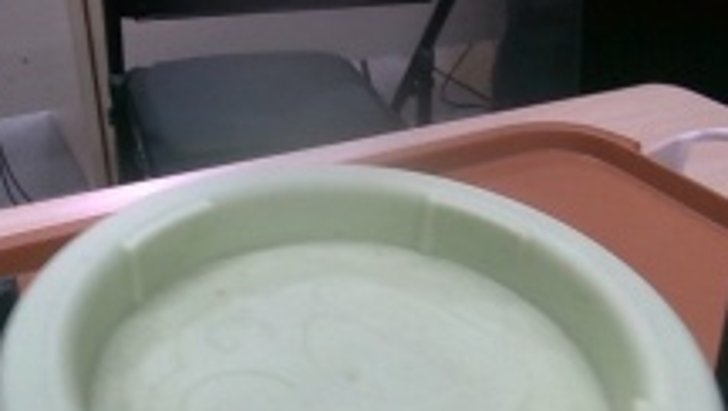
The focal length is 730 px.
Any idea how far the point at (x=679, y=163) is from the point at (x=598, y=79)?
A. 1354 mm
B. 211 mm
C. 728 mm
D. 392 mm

A.

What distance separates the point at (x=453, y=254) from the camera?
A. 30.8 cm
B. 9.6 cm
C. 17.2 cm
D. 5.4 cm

B.

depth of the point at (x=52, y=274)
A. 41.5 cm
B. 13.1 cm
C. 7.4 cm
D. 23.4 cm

C.

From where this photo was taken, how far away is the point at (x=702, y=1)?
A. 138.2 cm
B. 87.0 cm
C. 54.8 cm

A.

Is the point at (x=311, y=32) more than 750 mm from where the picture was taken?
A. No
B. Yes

B.

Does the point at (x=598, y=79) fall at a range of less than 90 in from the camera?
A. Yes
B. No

A.

